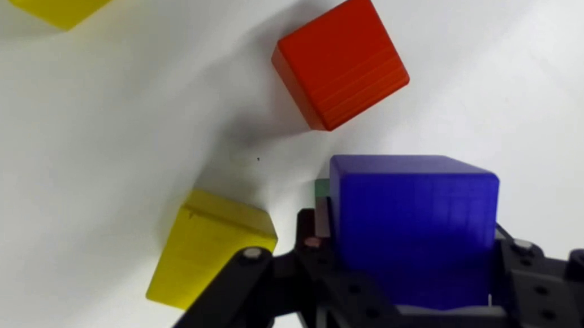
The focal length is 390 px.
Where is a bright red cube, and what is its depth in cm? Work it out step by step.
Position in the image: (340, 64)
Edge pixels: (313, 19), (366, 109)
Apparent size = sqrt((366 - 313)**2 + (109 - 19)**2) = 104 px
Real size ~ 4.9 cm
Depth = focal length * real size / apparent size = 390 * 4.9 / 104 = 18.4 cm
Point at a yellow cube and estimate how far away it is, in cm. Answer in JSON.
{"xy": [207, 253], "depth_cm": 18.4}
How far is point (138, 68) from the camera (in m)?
0.213
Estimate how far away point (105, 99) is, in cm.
21.3
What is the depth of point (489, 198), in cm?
12.3
